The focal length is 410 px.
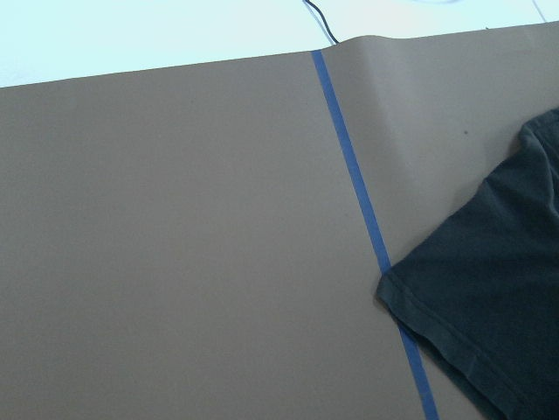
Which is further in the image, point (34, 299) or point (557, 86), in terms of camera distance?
point (557, 86)

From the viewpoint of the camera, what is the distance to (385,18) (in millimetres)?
574

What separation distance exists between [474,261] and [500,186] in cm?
7.7

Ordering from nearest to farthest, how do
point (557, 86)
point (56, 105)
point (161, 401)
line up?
1. point (161, 401)
2. point (56, 105)
3. point (557, 86)

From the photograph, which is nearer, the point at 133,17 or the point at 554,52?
the point at 554,52

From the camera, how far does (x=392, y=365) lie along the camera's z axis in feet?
1.012

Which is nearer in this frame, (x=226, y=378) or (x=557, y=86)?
(x=226, y=378)

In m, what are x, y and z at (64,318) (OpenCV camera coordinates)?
(-0.159, 0.078, 0.299)

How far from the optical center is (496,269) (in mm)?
339

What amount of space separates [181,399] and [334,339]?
0.391 feet

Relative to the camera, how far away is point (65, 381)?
284 millimetres

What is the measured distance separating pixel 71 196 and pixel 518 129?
1.362 ft

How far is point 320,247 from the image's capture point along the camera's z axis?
1.102ft

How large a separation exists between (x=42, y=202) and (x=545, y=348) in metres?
0.418

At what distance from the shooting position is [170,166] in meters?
0.349

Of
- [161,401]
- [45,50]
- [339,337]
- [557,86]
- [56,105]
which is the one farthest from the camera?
[45,50]

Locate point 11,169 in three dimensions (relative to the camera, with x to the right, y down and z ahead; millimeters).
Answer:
(-222, -36, 335)

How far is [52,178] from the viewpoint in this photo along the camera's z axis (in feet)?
1.101

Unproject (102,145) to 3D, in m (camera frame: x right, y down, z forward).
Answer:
(-0.153, -0.057, 0.350)

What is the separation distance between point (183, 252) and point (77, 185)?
4.17 inches

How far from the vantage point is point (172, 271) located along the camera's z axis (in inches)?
12.51

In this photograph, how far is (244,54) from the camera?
522 mm

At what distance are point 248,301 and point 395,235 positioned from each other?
0.136 meters
